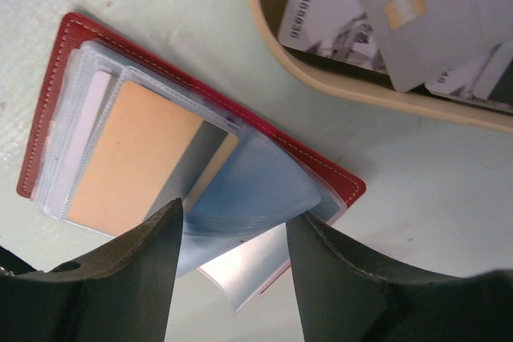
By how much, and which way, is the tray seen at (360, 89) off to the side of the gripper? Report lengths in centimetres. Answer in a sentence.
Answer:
Compared with the fingertips, the tray seen at (360, 89) sits off to the side by 4.2 cm to the right.
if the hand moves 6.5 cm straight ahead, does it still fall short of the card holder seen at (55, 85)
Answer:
no
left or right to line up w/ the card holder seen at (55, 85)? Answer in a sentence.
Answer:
The card holder seen at (55, 85) is positioned to the gripper's left.
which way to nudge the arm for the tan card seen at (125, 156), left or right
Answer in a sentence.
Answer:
In this image, the tan card seen at (125, 156) sits on the gripper's left.
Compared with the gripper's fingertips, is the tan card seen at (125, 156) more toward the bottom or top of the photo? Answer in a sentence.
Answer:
The tan card seen at (125, 156) is closer to the top edge than the gripper's fingertips.
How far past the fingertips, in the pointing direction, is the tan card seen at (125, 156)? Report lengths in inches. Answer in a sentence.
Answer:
In the gripper's forward direction, the gap from the tips to the tan card seen at (125, 156) measures 0.5 in.
